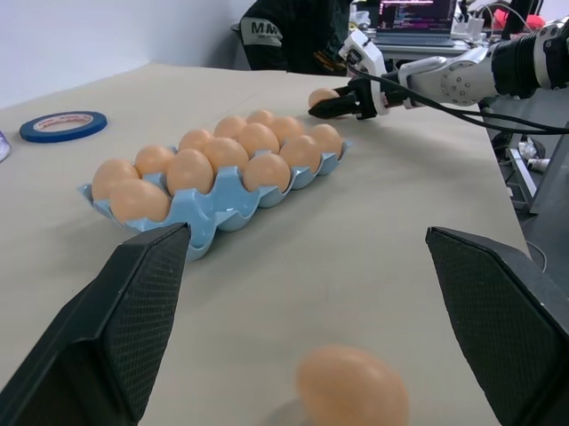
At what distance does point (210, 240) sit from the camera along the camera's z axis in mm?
250

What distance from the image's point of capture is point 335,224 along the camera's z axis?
0.301m

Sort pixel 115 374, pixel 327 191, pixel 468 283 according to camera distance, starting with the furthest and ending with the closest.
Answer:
pixel 327 191 > pixel 468 283 > pixel 115 374

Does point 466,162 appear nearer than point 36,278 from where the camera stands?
No

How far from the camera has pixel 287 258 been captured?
0.261m

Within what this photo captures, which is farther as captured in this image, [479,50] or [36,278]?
[479,50]

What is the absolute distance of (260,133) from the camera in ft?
1.086

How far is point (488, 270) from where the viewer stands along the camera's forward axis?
0.240 ft

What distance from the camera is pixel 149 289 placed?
73mm

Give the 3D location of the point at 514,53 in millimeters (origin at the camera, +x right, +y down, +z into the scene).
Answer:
(250, -175, 372)

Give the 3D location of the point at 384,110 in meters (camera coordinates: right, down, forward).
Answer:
(0.142, -0.147, 0.487)

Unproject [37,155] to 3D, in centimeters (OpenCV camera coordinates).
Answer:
(-30.2, -7.4, 42.9)

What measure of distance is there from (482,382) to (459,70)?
432mm

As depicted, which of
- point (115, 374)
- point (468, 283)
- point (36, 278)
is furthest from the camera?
point (36, 278)

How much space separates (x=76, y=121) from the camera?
20.47 inches

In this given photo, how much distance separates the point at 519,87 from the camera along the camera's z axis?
38.0 cm

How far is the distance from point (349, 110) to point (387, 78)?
0.065m

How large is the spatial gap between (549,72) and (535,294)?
0.405 m

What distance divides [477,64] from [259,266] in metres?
0.354

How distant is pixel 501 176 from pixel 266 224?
0.872ft

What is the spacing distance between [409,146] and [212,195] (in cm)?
28.2

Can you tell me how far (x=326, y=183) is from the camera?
363mm

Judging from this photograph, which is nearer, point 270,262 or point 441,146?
point 270,262
